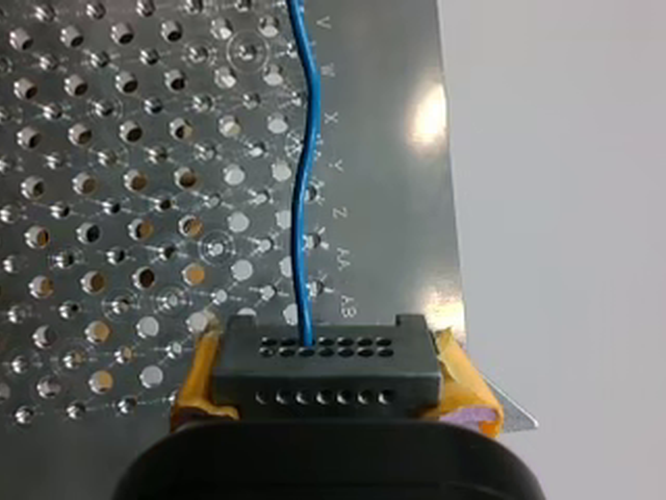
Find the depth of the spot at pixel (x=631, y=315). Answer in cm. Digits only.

28.9

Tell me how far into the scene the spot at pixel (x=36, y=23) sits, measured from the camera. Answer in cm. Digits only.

25.4

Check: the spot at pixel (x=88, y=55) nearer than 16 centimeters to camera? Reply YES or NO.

NO

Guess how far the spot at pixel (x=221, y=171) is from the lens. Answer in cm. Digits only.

25.9

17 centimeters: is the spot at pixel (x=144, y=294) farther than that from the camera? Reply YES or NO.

YES

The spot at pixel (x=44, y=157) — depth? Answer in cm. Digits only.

25.2

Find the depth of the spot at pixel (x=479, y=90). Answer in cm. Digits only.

27.9

